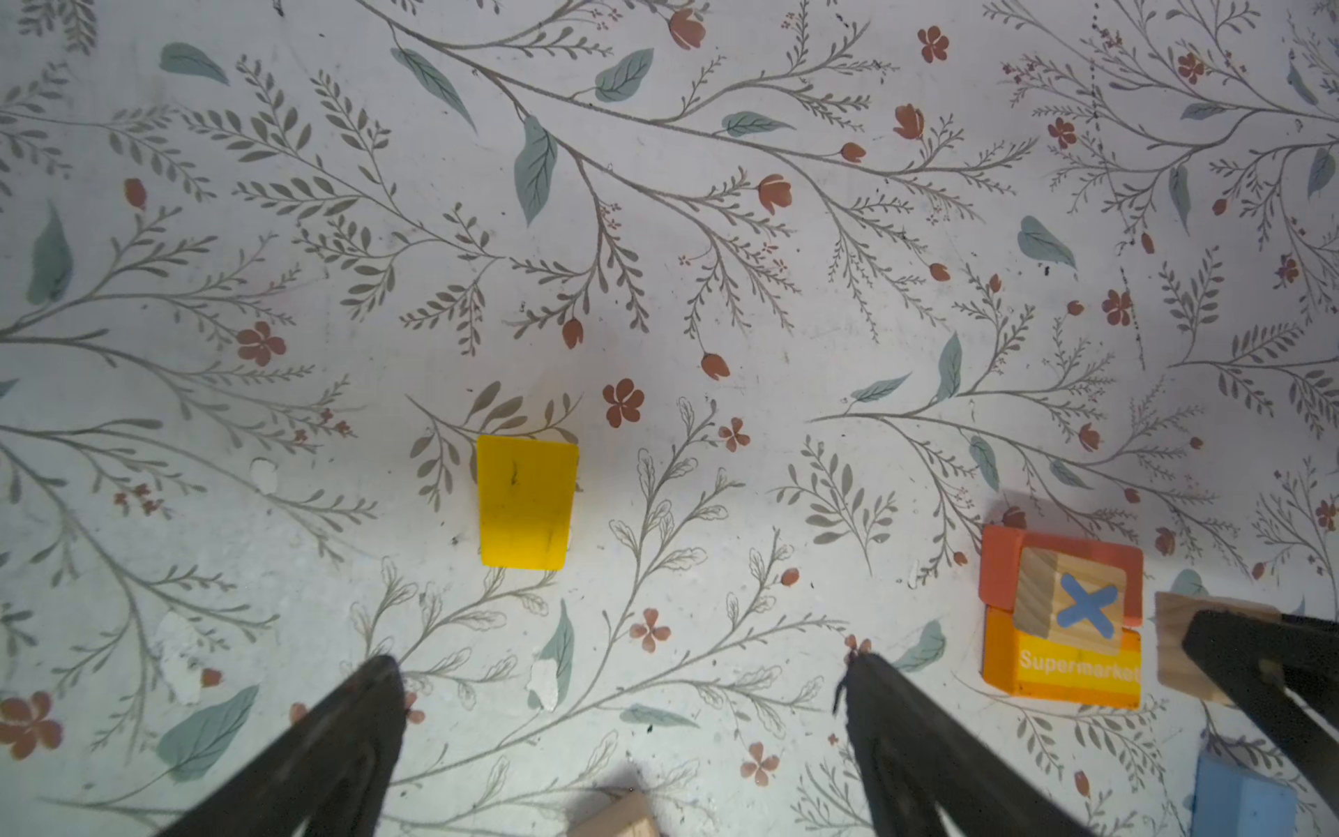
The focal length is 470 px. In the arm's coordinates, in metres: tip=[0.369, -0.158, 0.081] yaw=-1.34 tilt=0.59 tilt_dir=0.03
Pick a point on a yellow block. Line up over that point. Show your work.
Yellow block: pixel (527, 472)
Spot straight below the gripper: (597, 588)
Offset right in the picture ≈ -0.023 m
Offset up in the picture ≈ 0.040 m
Picture right, in the arm's axes = (cos(yaw), sin(yaw)) = (cos(-1.34), sin(-1.34)) = (0.229, -0.973)
Picture up, in the arm's axes = (-sin(yaw), cos(yaw)) = (0.973, 0.229)
Move = offset right × picture right + offset up × picture up = -0.023 × (0.229, -0.973) + 0.040 × (0.973, 0.229) = (0.034, 0.032) m
Goal = tip + move = (0.369, -0.158) + (0.034, 0.032) = (0.403, -0.126) m
Distance to move = √(0.034² + 0.032²) = 0.047 m
Lined up before moving (within 0.02 m)? 0.047 ≥ 0.02, so no
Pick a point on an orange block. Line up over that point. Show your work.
Orange block: pixel (1001, 542)
Spot straight below the gripper: (597, 588)
Offset right in the picture ≈ 0.162 m
Offset up in the picture ≈ 0.013 m
Picture right, in the arm's axes = (cos(yaw), sin(yaw)) = (cos(-1.34), sin(-1.34)) = (0.229, -0.973)
Picture up, in the arm's axes = (-sin(yaw), cos(yaw)) = (0.973, 0.229)
Move = offset right × picture right + offset up × picture up = 0.162 × (0.229, -0.973) + 0.013 × (0.973, 0.229) = (0.050, -0.155) m
Goal = tip + move = (0.369, -0.158) + (0.050, -0.155) = (0.419, -0.313) m
Distance to move = √(0.050² + (-0.155)²) = 0.163 m
Lined up before moving (within 0.02 m)? 0.163 ≥ 0.02, so no
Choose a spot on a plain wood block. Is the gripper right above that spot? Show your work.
Plain wood block: pixel (634, 809)
Spot straight below the gripper: (597, 588)
Offset right in the picture ≈ 0.013 m
Offset up in the picture ≈ -0.066 m
Picture right, in the arm's axes = (cos(yaw), sin(yaw)) = (cos(-1.34), sin(-1.34)) = (0.229, -0.973)
Picture up, in the arm's axes = (-sin(yaw), cos(yaw)) = (0.973, 0.229)
Move = offset right × picture right + offset up × picture up = 0.013 × (0.229, -0.973) + (-0.066) × (0.973, 0.229) = (-0.061, -0.028) m
Goal = tip + move = (0.369, -0.158) + (-0.061, -0.028) = (0.308, -0.186) m
Distance to move = √((-0.061)² + (-0.028)²) = 0.067 m
Lined up (within 0.02 m)? 0.067 ≥ 0.02, so no
